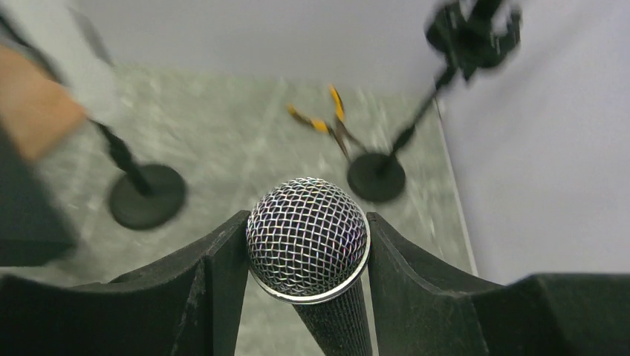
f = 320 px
Input: the microphone @ (308, 237) further than 7cm from cam
Output: yes
Input: Pixel (466, 160) or pixel (186, 331): which one is farther away from the camera?
Output: pixel (466, 160)
Input: Is pixel (51, 279) nearer to the point the photo was taken from than pixel (223, 276)?
Output: no
Input: Is pixel (261, 322) less than 60cm away from where the picture was taken?
Output: yes
Input: Guess how far pixel (483, 103) is from the lens. Answer in cm. Number only.
Output: 60.6
Input: Say the depth of pixel (287, 33). Answer in cm. Number only.
Output: 56.4
Input: Measure pixel (186, 331) to the microphone @ (308, 237), straight line. Answer in cm. Number only.
Output: 5.3
